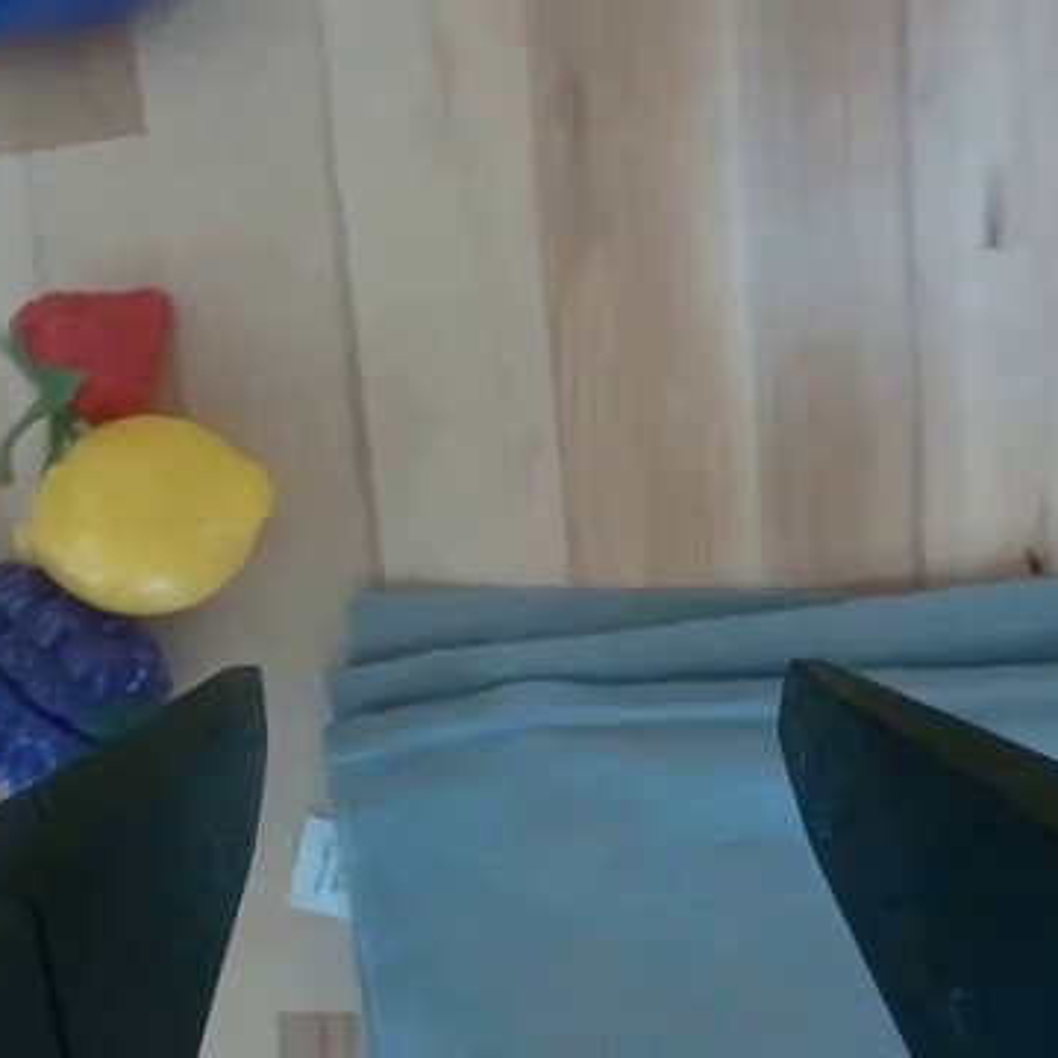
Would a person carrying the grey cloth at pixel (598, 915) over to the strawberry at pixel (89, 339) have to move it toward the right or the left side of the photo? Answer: Left.
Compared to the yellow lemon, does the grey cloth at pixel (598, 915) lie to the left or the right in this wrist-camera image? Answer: Right.
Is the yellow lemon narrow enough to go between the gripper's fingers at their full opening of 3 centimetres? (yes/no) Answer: No.
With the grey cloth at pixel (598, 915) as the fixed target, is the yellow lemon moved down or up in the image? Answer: Down.
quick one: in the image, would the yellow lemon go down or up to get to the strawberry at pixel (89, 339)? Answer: Up.
